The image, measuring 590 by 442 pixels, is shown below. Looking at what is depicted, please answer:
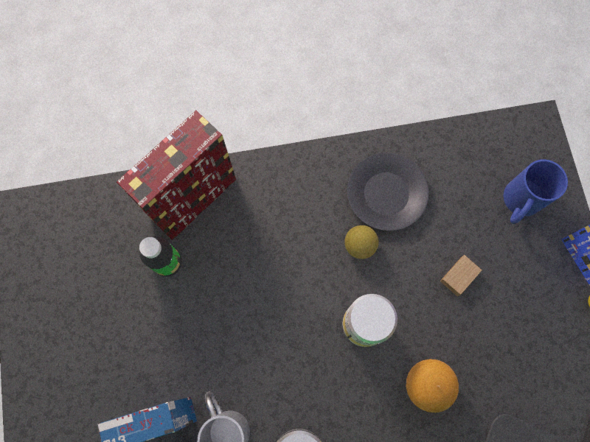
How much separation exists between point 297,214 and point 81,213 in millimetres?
379

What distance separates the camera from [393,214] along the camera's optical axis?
102.2 centimetres

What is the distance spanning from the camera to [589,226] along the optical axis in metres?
0.918

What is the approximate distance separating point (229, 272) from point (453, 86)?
1197 mm

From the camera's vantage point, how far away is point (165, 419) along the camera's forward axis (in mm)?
773

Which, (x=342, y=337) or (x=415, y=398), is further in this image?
(x=342, y=337)

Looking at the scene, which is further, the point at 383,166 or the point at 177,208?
the point at 383,166

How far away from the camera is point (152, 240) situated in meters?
0.885

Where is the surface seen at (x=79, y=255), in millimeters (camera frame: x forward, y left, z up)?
(1008, 371, -60)

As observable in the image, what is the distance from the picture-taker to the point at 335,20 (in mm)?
1944

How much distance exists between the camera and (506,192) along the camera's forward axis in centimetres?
102.1

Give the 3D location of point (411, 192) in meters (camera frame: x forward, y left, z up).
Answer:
(1.029, -0.205, 0.050)

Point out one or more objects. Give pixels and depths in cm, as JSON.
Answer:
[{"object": "mug", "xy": [540, 183], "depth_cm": 102.3}, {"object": "can", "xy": [369, 320], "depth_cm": 87.1}]

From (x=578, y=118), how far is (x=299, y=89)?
34.95 inches

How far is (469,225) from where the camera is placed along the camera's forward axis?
1021mm

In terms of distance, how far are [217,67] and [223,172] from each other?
1034 mm

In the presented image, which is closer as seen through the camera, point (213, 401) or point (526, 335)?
point (213, 401)

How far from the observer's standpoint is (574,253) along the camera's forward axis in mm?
995
